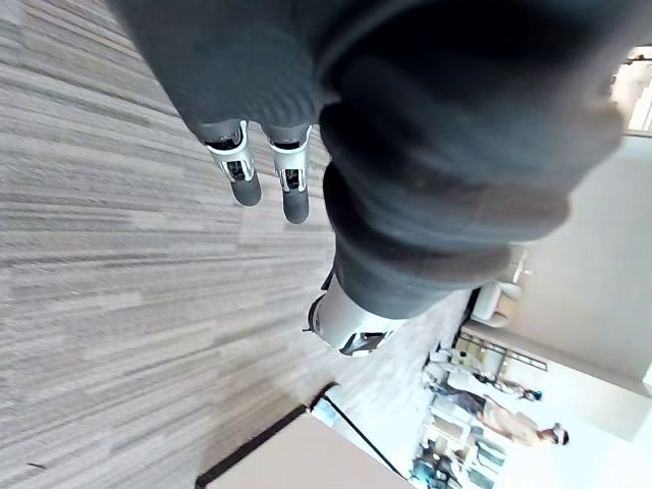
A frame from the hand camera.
What's the range from the camera to the point at (32, 60), in mm?
Answer: It's about 434 mm away.
Quick one: the point at (193, 205) nearer the lens than the point at (75, 146)? True or false?
Answer: false
i need the depth for the point at (175, 391)
Give it in mm.
Answer: 869 mm, roughly.
Find the distance between the point at (121, 68) and the camera. Give it in mm.
Answer: It's roughly 516 mm from the lens.
Which is farther away in this picture, the point at (99, 284) or the point at (234, 371)?
Answer: Probably the point at (234, 371).
How far is the point at (121, 68) from the point at (75, 146), in mm?
Answer: Just about 151 mm.
